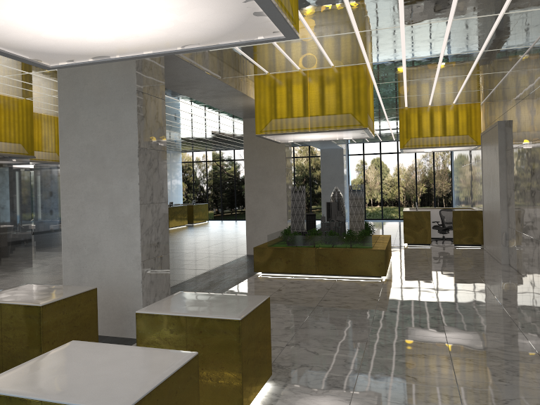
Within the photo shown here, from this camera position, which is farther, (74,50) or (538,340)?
(538,340)

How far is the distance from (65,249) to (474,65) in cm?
1332

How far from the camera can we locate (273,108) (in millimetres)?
17778

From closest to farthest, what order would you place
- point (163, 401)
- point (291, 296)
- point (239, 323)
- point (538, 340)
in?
point (163, 401) → point (239, 323) → point (538, 340) → point (291, 296)

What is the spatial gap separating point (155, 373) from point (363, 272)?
44.3 feet

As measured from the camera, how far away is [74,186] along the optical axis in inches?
415

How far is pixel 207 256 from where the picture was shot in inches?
916

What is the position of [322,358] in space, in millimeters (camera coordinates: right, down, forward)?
(736, 2355, 9505)

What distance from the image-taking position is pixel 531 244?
56.5 ft

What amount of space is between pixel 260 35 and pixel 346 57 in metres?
10.3

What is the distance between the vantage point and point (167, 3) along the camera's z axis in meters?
4.92

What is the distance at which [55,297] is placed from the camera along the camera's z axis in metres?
7.88

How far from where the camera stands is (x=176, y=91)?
1650cm

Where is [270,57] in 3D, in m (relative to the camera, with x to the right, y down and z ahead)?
(0.00, -3.66, 15.48)

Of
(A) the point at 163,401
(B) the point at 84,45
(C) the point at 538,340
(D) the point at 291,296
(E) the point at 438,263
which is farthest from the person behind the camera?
(E) the point at 438,263

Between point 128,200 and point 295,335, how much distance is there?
12.4ft

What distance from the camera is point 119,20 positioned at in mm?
5274

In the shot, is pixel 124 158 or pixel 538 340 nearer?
pixel 124 158

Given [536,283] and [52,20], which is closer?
[52,20]

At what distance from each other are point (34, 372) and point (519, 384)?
21.3 ft

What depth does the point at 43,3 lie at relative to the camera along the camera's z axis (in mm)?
4596

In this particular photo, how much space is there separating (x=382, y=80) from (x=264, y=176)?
6009 mm

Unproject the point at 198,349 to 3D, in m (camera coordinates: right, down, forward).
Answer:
(-0.82, 1.68, 6.88)
